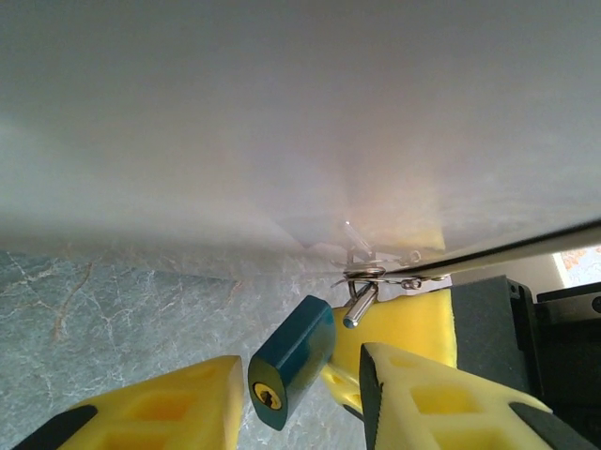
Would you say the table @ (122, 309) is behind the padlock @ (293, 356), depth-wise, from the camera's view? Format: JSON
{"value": true}

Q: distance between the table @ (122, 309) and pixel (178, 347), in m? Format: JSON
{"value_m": 0.039}

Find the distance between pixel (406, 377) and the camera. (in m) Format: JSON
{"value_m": 0.073}

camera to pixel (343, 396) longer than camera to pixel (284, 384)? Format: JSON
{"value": true}

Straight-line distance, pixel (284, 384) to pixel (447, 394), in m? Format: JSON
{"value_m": 0.034}

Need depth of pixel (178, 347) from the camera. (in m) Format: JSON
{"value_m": 0.179}

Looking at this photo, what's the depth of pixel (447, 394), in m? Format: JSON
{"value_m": 0.071}

